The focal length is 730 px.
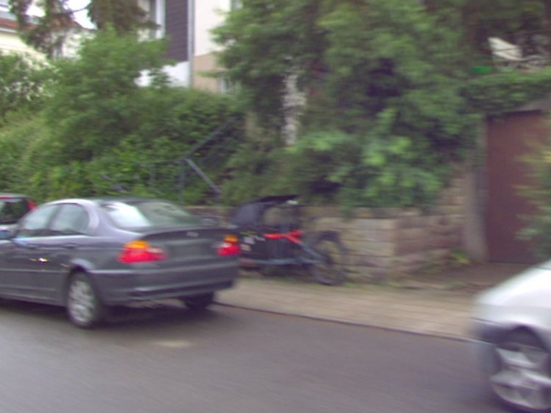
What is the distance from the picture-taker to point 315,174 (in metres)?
11.3

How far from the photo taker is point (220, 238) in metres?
8.61

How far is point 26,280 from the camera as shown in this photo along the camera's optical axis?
370 inches

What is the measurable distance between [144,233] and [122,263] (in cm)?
37

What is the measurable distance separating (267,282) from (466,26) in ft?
17.8

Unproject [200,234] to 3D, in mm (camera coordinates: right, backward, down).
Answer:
(-807, -8405, 297)

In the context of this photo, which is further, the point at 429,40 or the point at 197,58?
the point at 197,58

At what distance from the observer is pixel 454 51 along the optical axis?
12.8 meters

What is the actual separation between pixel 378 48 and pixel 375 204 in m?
2.17

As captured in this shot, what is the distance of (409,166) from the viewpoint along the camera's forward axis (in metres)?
10.6

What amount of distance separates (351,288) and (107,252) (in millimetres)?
3445

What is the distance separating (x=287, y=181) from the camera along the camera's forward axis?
39.2ft

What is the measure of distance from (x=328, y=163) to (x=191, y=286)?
374cm

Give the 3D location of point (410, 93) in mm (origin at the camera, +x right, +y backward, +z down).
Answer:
(2012, -10714, -1634)

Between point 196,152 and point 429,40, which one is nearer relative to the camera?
point 429,40

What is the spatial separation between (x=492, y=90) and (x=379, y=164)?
102 inches

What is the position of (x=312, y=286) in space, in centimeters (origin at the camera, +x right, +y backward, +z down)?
(53, -1026, 108)

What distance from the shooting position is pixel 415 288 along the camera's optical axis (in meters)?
9.48

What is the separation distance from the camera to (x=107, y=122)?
17.2m

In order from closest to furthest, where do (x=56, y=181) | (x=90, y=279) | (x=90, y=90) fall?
(x=90, y=279)
(x=90, y=90)
(x=56, y=181)

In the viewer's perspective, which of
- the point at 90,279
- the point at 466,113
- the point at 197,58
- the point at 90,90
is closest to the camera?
the point at 90,279

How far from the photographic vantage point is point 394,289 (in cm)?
958
